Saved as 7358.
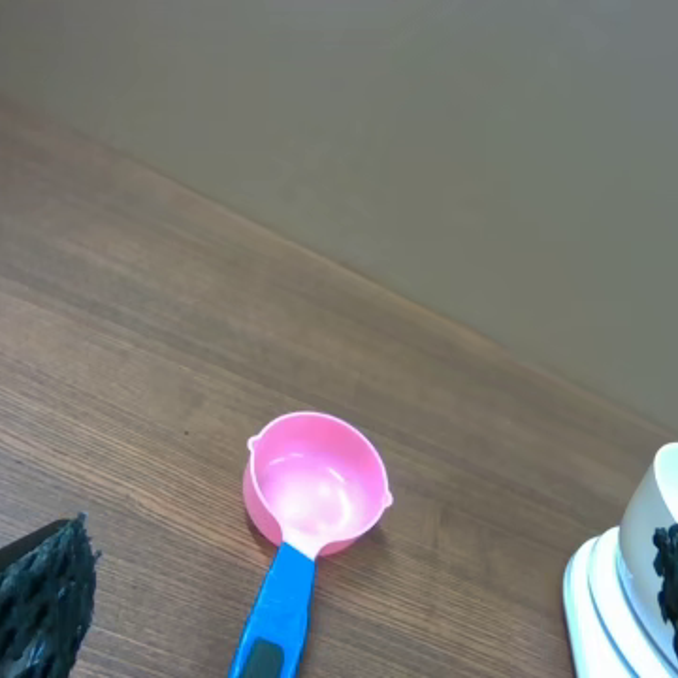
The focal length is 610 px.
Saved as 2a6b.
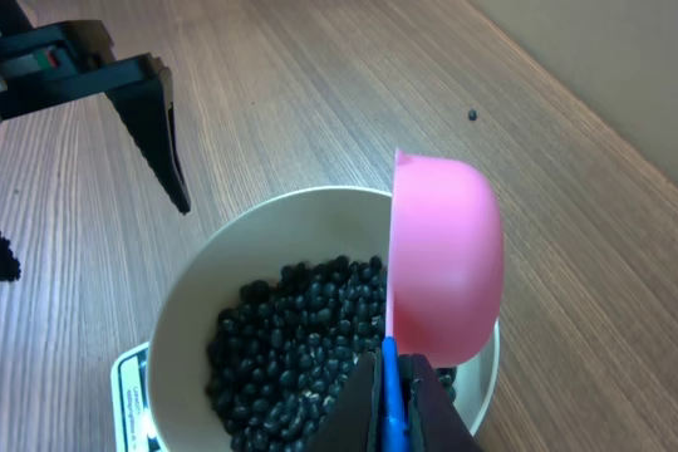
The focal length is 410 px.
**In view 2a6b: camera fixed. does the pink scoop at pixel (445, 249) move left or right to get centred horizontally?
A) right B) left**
B

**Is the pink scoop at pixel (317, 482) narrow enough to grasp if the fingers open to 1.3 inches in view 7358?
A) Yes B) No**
B

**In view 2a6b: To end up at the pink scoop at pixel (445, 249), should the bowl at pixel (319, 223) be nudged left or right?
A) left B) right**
B

